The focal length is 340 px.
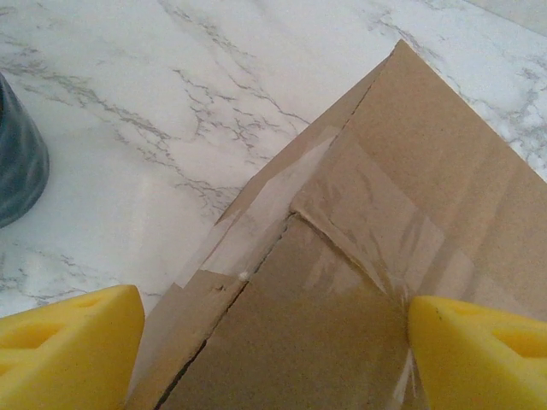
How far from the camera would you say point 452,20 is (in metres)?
0.37

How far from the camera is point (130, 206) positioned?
0.22 m

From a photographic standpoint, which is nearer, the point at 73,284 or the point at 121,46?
the point at 73,284

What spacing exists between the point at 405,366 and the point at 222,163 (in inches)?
7.40

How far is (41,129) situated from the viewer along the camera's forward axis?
0.21m

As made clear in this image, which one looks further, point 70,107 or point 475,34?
point 475,34

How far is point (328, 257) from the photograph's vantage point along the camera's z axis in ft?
0.29

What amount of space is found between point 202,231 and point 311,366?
0.16 metres

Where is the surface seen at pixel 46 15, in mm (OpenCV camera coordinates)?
(-152, -127, 224)

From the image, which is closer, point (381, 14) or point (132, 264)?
point (132, 264)

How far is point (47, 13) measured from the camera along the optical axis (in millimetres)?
224

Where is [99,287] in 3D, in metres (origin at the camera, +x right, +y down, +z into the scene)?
(-0.107, 0.052, 0.205)

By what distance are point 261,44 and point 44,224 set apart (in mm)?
208

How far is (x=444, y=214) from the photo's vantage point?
0.10 m

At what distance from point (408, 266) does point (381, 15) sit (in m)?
0.32

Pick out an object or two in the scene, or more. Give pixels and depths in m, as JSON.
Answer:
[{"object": "express box", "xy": [367, 283], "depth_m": 0.090}]

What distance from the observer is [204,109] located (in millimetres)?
250

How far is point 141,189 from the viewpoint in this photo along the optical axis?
0.22 meters
